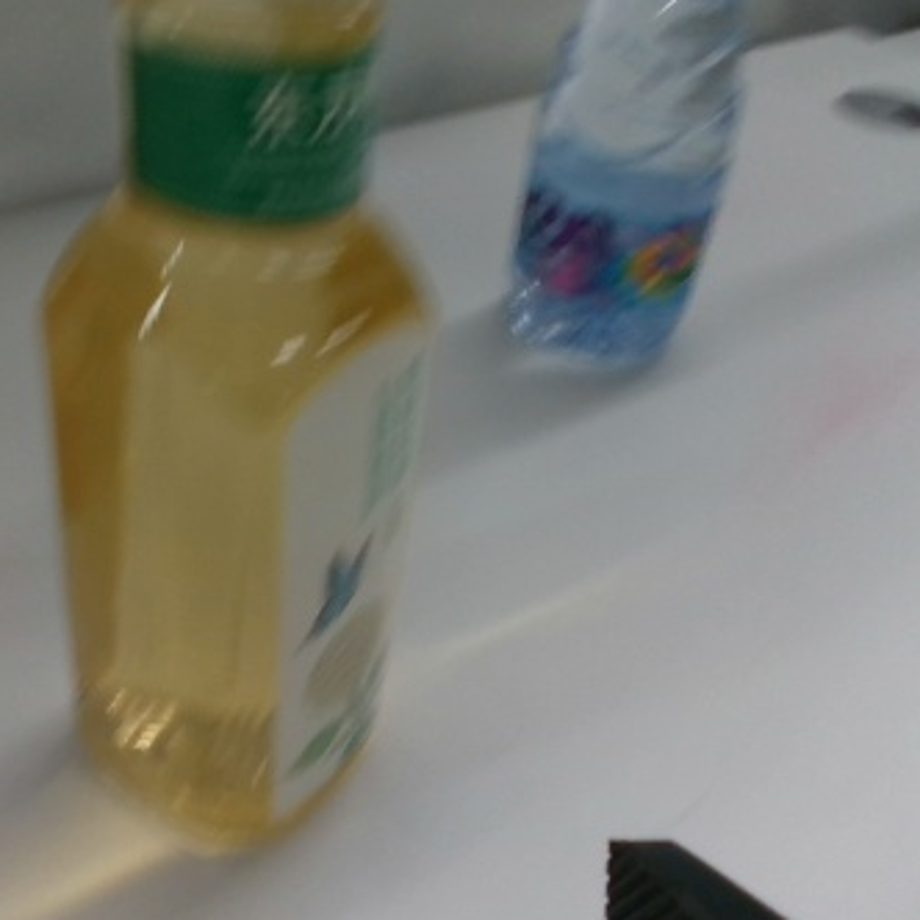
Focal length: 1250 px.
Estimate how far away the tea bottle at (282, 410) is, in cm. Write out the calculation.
True size ≈ 6.2 cm
Edge pixels: (51, 410), (419, 410)
Apparent size = 419 - 51 = 368 px
Depth = focal length · true size / apparent size = 1250 · 6.2 / 368 = 21.1 cm
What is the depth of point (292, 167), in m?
0.181
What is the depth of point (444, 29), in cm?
57.5
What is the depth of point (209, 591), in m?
0.217
